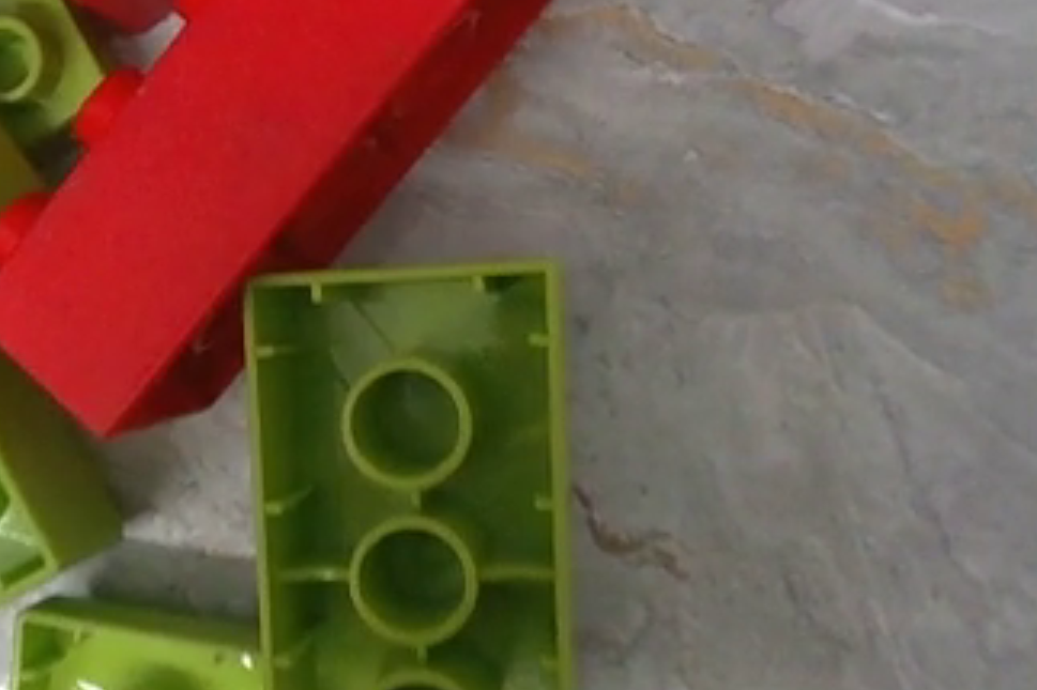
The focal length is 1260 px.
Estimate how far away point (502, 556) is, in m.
0.133
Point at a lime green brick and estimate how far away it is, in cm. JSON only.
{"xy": [406, 383], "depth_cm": 13.1}
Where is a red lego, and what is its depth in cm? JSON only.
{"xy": [341, 36], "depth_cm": 11.3}
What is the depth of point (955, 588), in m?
0.138
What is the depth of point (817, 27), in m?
0.134
